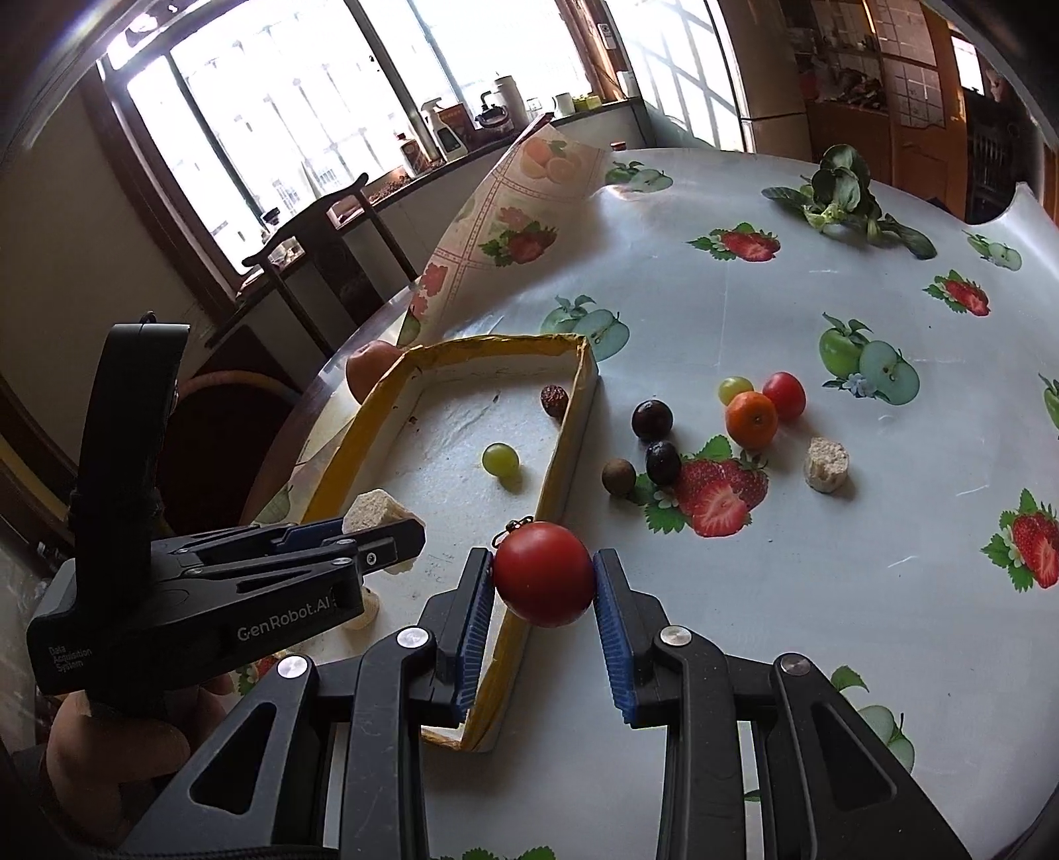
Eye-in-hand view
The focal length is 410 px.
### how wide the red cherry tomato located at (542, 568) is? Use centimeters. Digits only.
2.8

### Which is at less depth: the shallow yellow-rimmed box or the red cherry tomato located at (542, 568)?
red cherry tomato

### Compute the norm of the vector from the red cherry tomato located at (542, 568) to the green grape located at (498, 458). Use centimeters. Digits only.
18.0

